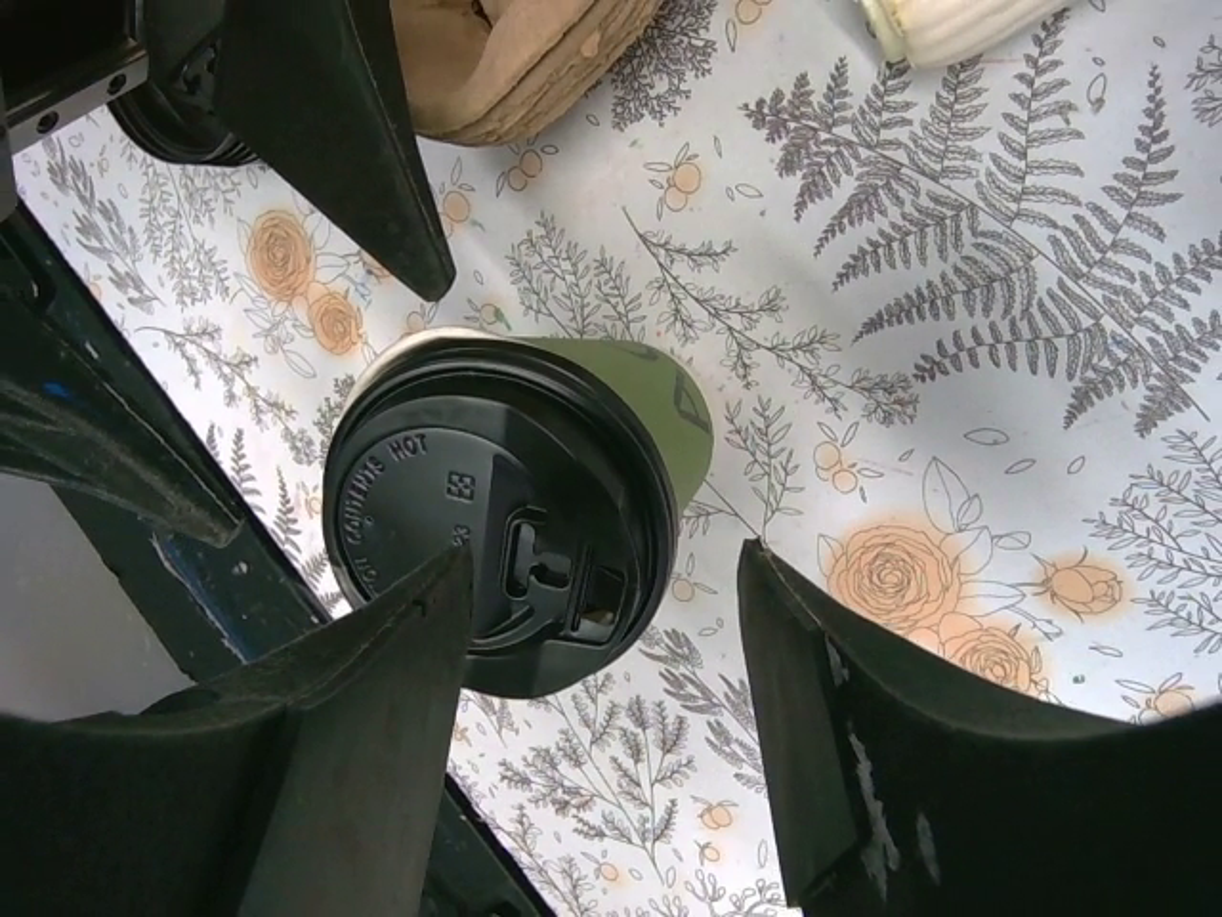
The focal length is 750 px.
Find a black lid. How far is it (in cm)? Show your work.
Pixel: (482, 444)
Edge pixels: (353, 401), (649, 618)
Span in pixels = √((649 − 353)² + (618 − 401)²) = 367 px
Real span ≈ 8.5 cm
Distance from the camera = focal length × real span / span in pixels = 750 × 8.5 / 367 = 17.4 cm
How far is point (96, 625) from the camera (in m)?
0.47
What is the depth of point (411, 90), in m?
0.21
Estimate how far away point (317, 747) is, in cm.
7.3
